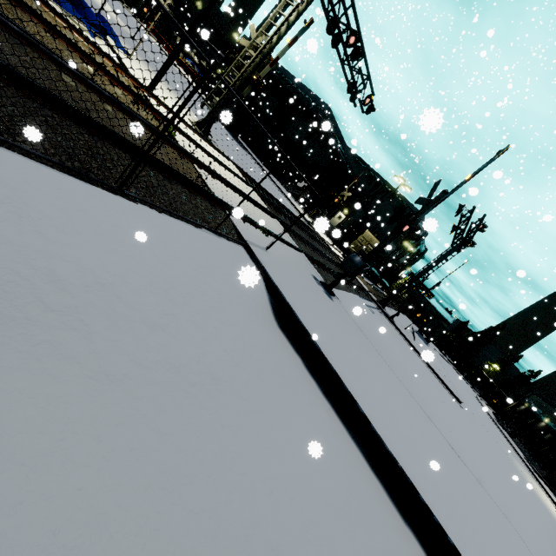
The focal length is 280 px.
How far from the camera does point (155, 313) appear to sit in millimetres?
3113

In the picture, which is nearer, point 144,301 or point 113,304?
point 113,304

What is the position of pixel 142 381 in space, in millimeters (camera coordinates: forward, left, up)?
(2611, 1269, -975)

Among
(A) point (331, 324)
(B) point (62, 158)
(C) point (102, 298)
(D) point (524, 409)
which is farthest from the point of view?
(D) point (524, 409)

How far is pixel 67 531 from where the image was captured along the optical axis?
5.28ft

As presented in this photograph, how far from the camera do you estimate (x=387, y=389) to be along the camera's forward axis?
7230mm

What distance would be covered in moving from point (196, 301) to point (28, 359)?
1903 mm

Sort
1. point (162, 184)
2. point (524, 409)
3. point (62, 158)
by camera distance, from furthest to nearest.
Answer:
point (524, 409)
point (162, 184)
point (62, 158)

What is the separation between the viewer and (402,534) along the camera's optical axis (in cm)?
418

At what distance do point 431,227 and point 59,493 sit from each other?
3.10 m

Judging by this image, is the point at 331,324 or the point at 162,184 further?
the point at 331,324

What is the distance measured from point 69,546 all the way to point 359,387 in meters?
5.04

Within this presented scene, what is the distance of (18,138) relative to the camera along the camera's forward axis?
306cm

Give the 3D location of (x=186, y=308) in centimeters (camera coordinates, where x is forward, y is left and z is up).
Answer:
(352, 116, -39)

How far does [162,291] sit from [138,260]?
1.53 ft

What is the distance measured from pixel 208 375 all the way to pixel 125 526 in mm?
1584

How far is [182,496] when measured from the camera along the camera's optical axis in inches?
86.8

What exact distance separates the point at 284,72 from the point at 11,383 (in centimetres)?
4638

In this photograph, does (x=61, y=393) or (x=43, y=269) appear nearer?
(x=61, y=393)

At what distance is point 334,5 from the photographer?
12.0m

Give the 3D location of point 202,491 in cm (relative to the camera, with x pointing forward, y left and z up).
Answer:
(236, 64, -181)

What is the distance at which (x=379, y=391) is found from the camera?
658 cm

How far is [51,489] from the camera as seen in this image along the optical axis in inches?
65.9
